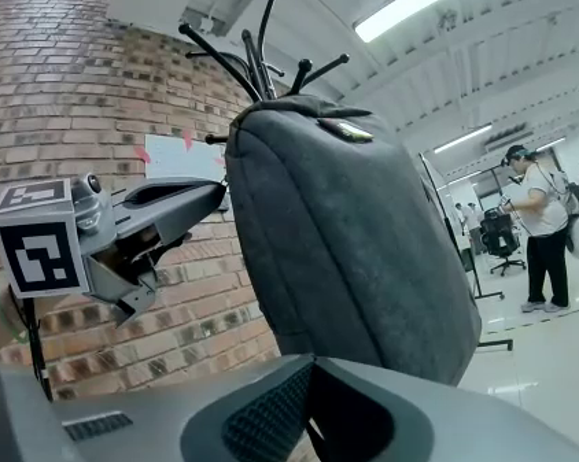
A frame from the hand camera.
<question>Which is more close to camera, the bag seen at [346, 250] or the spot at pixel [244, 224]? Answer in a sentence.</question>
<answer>The bag seen at [346, 250] is closest.</answer>
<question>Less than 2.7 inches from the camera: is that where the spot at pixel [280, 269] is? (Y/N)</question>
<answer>N</answer>
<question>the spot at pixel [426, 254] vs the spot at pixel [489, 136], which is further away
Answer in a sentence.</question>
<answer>My answer is the spot at pixel [489, 136].</answer>
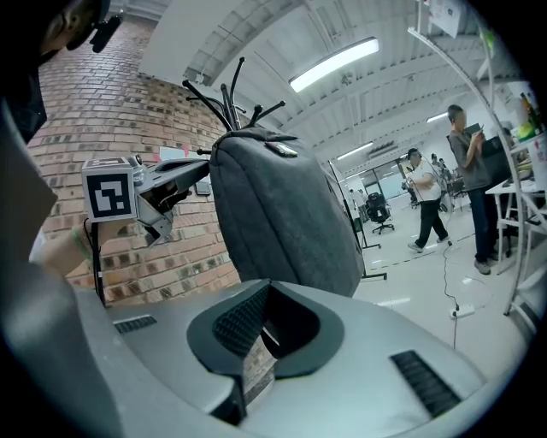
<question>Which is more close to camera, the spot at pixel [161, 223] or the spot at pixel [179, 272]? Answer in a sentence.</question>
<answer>The spot at pixel [161, 223] is closest.</answer>
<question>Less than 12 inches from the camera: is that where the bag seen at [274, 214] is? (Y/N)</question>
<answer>Y</answer>
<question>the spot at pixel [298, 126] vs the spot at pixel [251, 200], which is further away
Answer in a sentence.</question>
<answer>My answer is the spot at pixel [298, 126].</answer>
